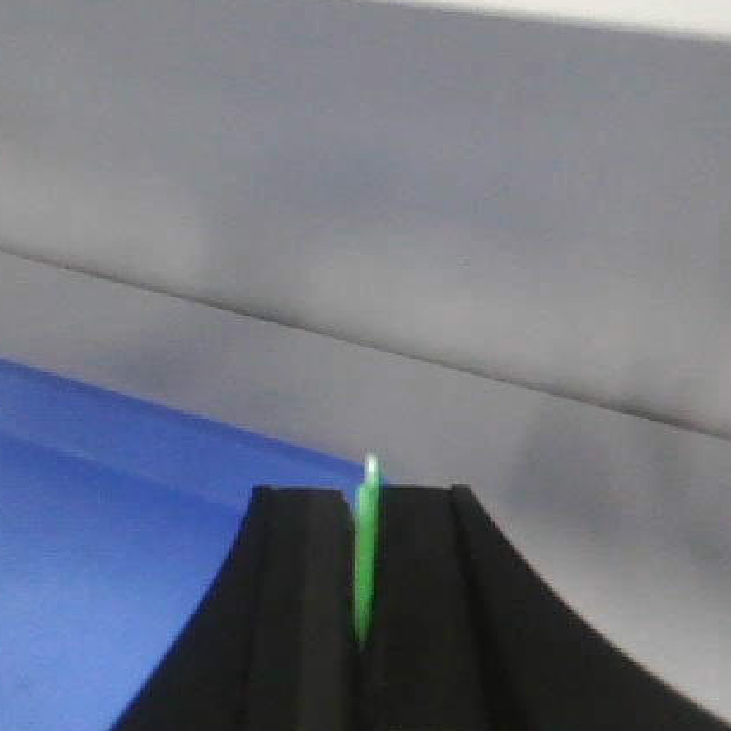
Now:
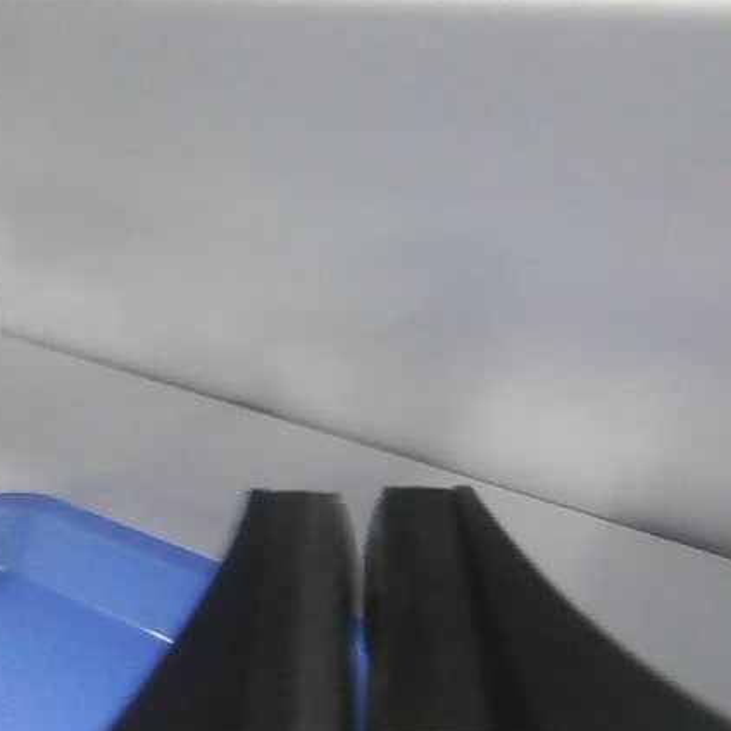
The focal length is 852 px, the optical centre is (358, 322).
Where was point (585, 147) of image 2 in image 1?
[389, 48]
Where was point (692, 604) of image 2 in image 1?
[466, 415]
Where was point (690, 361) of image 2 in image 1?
[473, 228]
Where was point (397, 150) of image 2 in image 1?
[236, 48]
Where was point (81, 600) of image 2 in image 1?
out of view
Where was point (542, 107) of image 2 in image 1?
[354, 13]
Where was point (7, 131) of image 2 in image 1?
out of view
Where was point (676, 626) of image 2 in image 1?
[451, 429]
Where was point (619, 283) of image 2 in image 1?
[419, 164]
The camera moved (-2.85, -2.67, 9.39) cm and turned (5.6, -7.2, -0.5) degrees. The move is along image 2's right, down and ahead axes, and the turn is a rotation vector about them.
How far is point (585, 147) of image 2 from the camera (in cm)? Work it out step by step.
In image 1: (389, 48)
Lens distortion: small
Without the rotation = (389, 48) rotated by (-5.6, 7.2, 0.5) degrees = (497, 135)
Parallax in x = 497 - 585 = -88 px
Pixels from centre = 497 - 358 = 139 px
Depth = (focal length * move right - pixels from centre * move ahead) / parallax = (852 * (-2.85) - 139 * 9.39) / (-88) = (-2428.2 - 1305.21) / (-88) = -3733.41 / (-88) = 42.4 cm
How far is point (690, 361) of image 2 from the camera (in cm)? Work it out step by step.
In image 1: (473, 228)
Lens distortion: small
Without the rotation = (473, 228) rotated by (-5.6, 7.2, 0.5) degrees = (584, 312)
Parallax in x = 584 - 690 = -106 px
Pixels from centre = 584 - 358 = 226 px
Depth = (focal length * move right - pixels from centre * move ahead) / parallax = (852 * (-2.85) - 226 * 9.39) / (-106) = (-2428.2 - 2122.14) / (-106) = -4550.34 / (-106) = 42.9 cm
